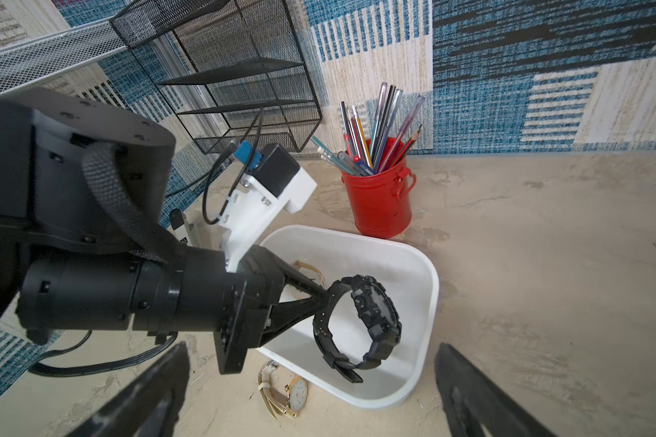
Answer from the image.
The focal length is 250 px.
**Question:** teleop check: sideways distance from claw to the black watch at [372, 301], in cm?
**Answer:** right by 5.2 centimeters

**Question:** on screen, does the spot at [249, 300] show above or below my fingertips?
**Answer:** above

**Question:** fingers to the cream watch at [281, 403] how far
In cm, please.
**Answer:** ~24.4 centimeters

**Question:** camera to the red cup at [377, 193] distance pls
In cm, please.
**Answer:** ~34.7 centimeters

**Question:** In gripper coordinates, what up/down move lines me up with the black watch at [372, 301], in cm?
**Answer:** down by 7.3 centimeters

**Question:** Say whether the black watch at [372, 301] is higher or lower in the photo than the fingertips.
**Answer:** higher

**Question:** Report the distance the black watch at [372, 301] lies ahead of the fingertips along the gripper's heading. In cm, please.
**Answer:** ~10.8 centimeters

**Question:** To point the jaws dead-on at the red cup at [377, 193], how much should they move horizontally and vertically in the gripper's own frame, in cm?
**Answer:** right by 8.7 centimeters, down by 3.6 centimeters

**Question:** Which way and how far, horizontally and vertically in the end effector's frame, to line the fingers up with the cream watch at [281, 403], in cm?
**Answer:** left by 3.8 centimeters, down by 21.6 centimeters

